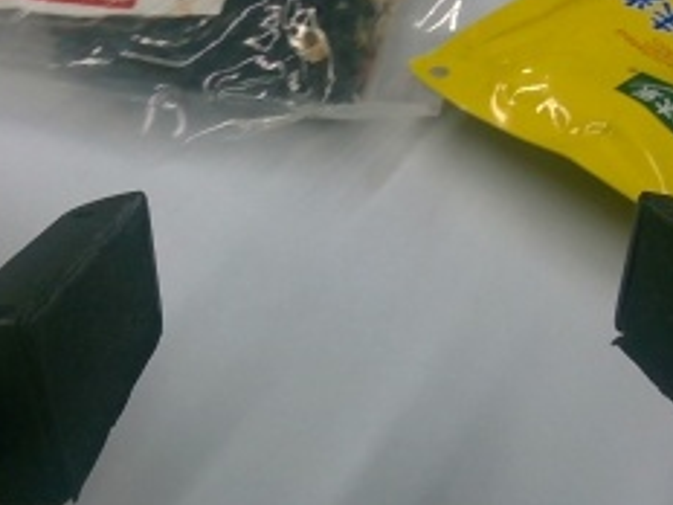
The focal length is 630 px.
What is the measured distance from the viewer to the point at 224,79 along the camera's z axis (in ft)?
0.686

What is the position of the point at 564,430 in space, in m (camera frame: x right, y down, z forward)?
(0.056, 0.044, 0.152)

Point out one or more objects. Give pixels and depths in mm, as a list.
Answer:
- table [361,491]: 144 mm

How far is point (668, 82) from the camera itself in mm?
202

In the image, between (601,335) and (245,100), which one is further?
(245,100)

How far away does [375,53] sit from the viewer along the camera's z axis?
0.732 feet

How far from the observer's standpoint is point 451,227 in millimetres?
194

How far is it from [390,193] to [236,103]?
0.059 m

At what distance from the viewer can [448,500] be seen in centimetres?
14.2

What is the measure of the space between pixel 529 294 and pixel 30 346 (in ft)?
0.460

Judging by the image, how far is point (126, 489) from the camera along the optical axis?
14.5 centimetres

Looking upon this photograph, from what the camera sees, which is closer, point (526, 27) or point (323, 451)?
point (323, 451)

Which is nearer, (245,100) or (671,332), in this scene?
(671,332)

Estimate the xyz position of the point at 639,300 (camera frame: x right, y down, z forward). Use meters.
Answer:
(0.047, 0.007, 0.096)

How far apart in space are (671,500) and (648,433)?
16mm

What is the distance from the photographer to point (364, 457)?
5.87 inches

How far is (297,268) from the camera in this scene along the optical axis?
0.184 meters

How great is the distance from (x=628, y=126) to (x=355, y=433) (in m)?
0.122
